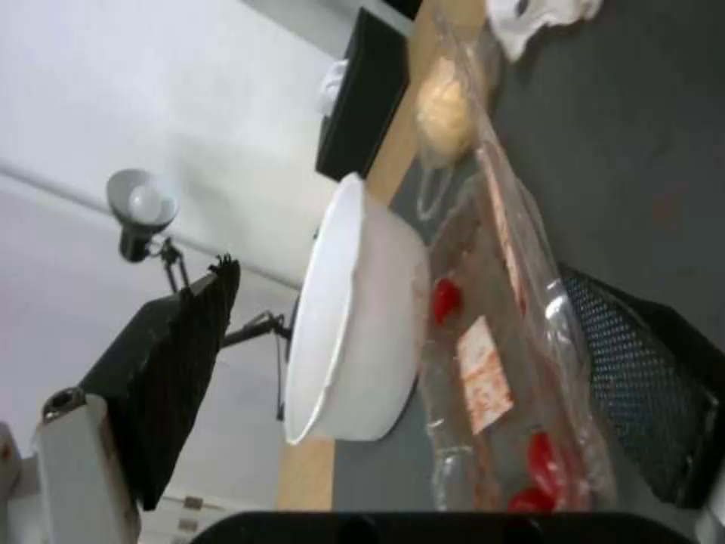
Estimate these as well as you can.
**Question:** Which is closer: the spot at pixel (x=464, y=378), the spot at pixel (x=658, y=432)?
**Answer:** the spot at pixel (x=658, y=432)

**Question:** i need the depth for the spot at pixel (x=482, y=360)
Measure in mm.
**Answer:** ~249 millimetres

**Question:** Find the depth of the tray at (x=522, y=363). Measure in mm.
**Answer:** ~223 millimetres

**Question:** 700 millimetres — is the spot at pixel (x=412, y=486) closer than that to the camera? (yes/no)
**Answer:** yes

